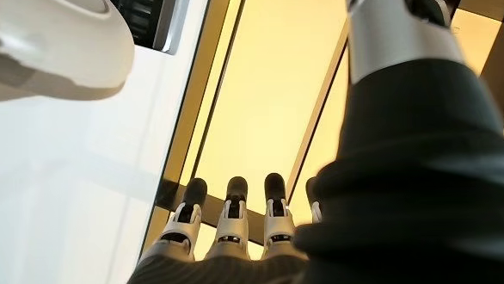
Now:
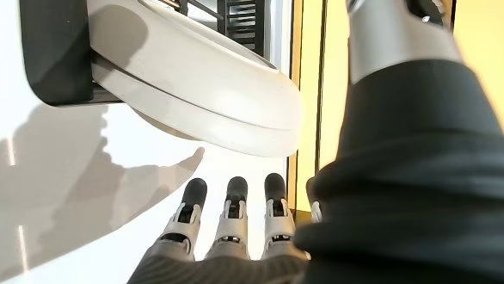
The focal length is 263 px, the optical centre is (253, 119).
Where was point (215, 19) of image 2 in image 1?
out of view
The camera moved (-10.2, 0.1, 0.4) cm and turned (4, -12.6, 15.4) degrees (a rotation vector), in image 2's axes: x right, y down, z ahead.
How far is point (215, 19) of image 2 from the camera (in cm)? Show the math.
In image 1: out of view, so can't triangulate
Depth by eye ≈ 43.1 cm
